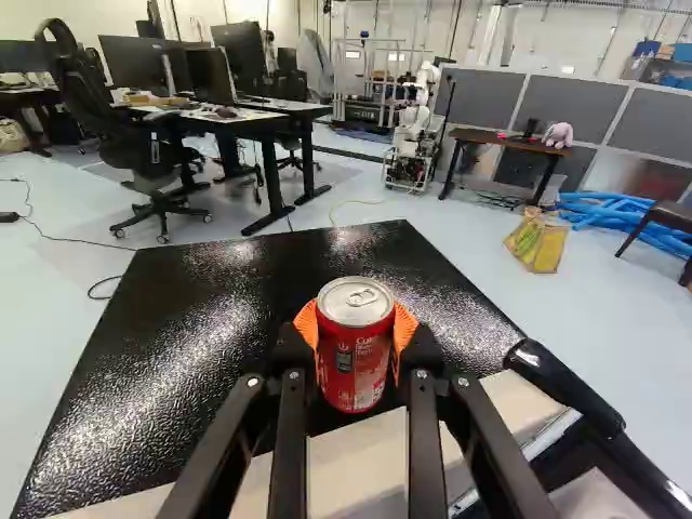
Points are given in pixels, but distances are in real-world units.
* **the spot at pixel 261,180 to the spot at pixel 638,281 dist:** 3.45 metres
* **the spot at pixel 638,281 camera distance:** 1.83 metres
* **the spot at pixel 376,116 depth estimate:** 5.43 metres
